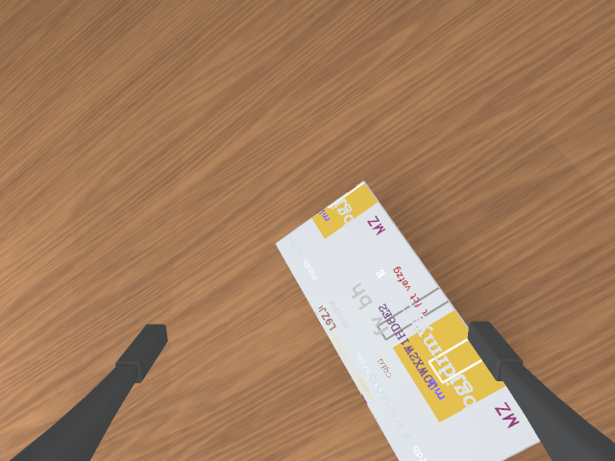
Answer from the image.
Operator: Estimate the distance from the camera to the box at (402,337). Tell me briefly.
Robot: I'd estimate 8.8 inches.
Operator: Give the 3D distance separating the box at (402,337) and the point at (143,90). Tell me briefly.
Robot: It's about 13.8 inches.
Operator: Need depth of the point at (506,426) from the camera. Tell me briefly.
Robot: Its depth is about 7.8 inches.
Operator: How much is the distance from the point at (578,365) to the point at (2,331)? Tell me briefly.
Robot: Roughly 20.2 inches in a straight line.
